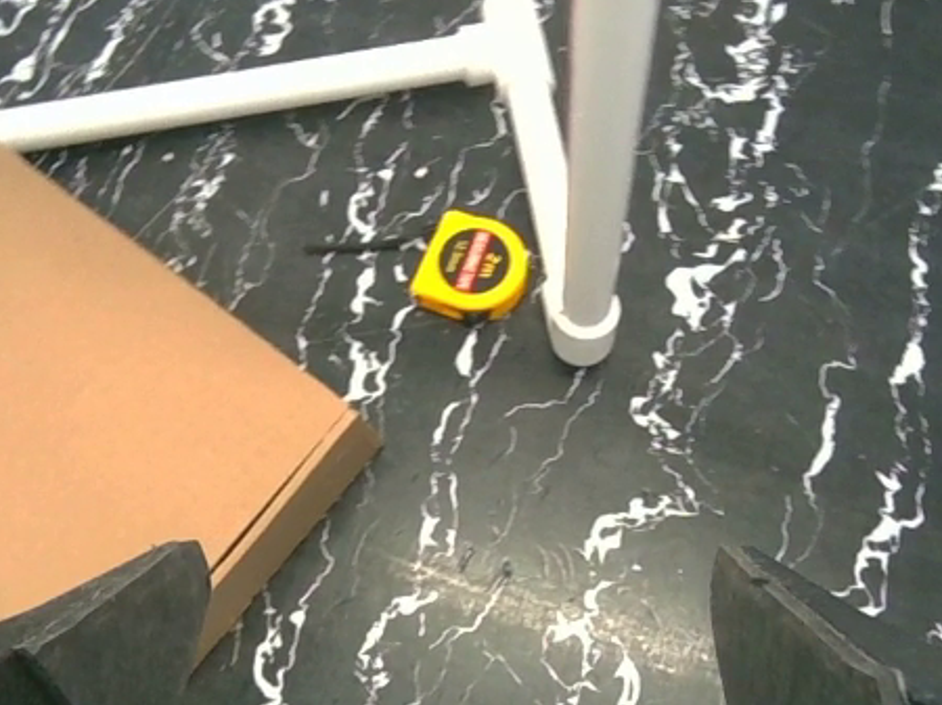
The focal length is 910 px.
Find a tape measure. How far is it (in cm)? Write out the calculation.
Pixel: (469, 283)
Endpoints: (428, 251), (525, 290)
Size in pixels = √((525 − 428)² + (290 − 251)²) = 105 px
True size ≈ 5.9 cm
Depth = focal length × true size / size in pixels = 910 × 5.9 / 105 = 51.1 cm
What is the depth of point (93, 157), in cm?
55.2
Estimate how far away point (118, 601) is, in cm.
11.5
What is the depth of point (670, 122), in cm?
54.7
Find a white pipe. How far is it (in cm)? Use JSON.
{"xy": [444, 59], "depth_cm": 53.5}
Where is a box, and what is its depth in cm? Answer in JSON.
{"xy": [32, 404], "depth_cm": 43.7}
